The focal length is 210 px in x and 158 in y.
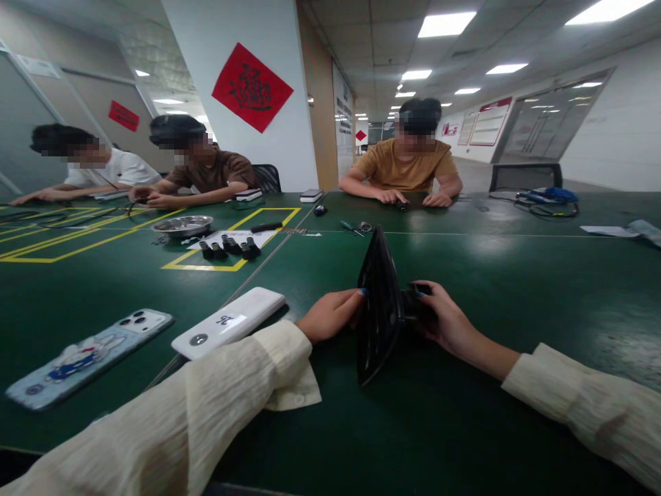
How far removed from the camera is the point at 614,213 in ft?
2.515

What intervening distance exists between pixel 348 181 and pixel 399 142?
0.390 m

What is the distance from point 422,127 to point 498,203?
557mm

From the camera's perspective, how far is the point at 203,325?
31.7 centimetres

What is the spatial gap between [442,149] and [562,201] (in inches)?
25.37

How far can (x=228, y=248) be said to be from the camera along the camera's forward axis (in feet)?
1.937

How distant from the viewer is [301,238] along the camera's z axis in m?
0.664

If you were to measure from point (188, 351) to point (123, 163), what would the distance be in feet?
6.906

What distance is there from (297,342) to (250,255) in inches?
14.52

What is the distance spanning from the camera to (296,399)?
9.12 inches

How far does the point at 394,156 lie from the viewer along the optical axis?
115.3cm

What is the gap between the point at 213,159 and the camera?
125.4cm

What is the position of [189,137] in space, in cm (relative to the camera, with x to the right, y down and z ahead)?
(-67.0, -69.8, 106.4)

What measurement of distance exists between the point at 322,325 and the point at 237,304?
0.518ft

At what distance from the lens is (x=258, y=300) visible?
35.4 centimetres

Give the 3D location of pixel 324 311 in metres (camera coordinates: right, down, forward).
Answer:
(-0.007, 0.111, 0.284)

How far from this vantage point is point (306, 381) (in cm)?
25.3

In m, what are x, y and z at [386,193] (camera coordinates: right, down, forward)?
(0.246, -0.310, 0.910)
